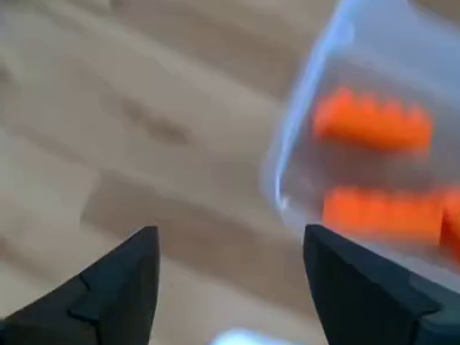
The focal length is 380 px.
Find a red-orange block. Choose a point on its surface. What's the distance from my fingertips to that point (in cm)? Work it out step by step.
Where the fingertips would meet: pixel (235, 241), depth ≈ 10.9 cm
Red-orange block: pixel (389, 127), depth ≈ 23.6 cm
Forward = object depth - fingertip depth = 23.6 - 10.9 = 12.7 cm
Right of the fingertips ≈ 10.8 cm
Down from the fingertips ≈ -4.9 cm
Straight-line distance = sqrt(forward^2 + right^2 + down^2) = sqrt(12.7^2 + 10.8^2 + (-4.9)^2) = 17.4 cm
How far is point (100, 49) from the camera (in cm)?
26.1
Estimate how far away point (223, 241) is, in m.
0.266
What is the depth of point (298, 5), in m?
0.270
